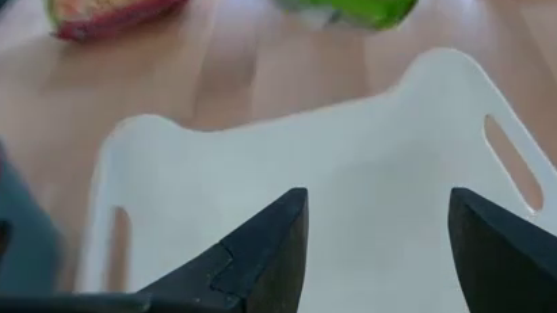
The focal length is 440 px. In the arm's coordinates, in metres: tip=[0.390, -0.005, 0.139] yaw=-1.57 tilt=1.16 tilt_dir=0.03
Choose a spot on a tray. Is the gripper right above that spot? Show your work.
Tray: at (346, 198)
Spot straight below the gripper: below the image
Offset right in the image: about -0.014 m
Offset up in the image: about 0.105 m
Image right, in the arm's axes = (cos(yaw), sin(yaw)) = (cos(-1.57), sin(-1.57)) = (0.001, -1.000)
Image up, in the arm's axes = (-sin(yaw), cos(yaw)) = (1.000, 0.001)
Move = offset right * image right + offset up * image up = -0.014 * (0.001, -1.000) + 0.105 * (1.000, 0.001) = (0.105, 0.014) m
Goal = tip + move = (0.390, -0.005) + (0.105, 0.014) = (0.495, 0.009) m
Length of the move = sqrt(0.105^2 + 0.014^2) = 0.106 m
Lined up (within 0.02 m)? 0.106 >= 0.02, so no
